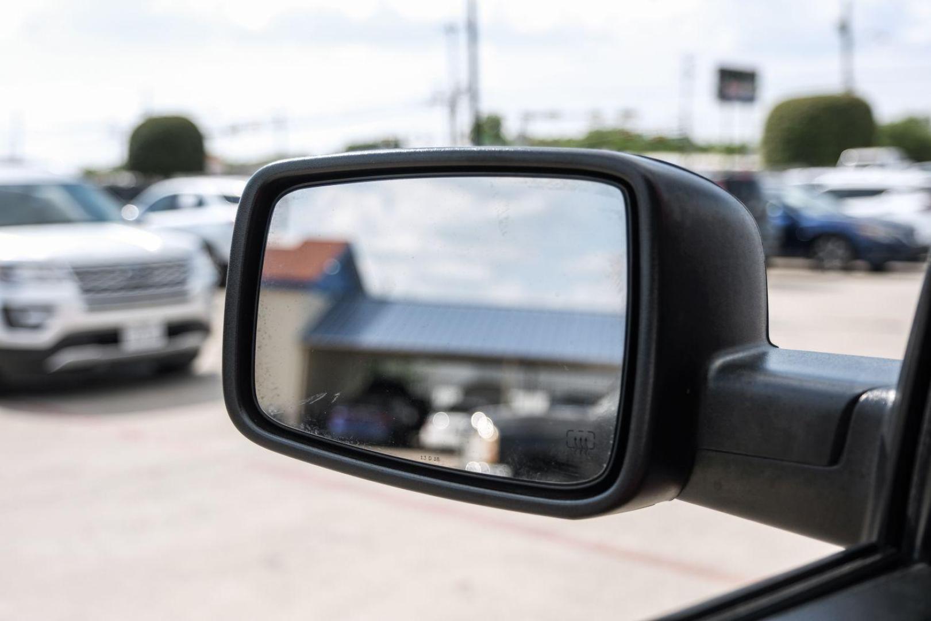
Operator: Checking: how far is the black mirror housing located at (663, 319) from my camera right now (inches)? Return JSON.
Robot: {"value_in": 28.6}
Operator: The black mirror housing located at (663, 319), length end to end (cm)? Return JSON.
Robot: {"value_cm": 26.2}
